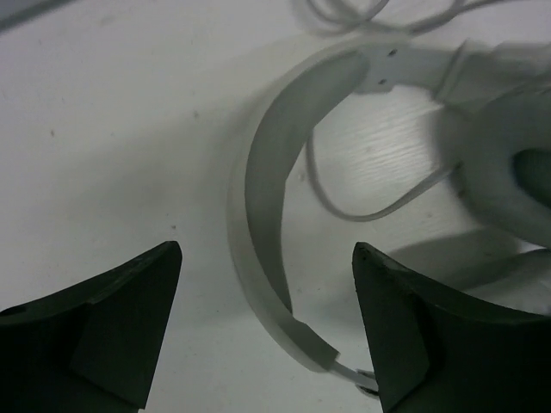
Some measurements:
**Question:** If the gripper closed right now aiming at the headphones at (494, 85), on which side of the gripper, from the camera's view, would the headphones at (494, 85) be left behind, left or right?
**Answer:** Right.

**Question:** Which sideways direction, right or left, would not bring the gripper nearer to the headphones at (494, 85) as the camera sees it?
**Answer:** Left.

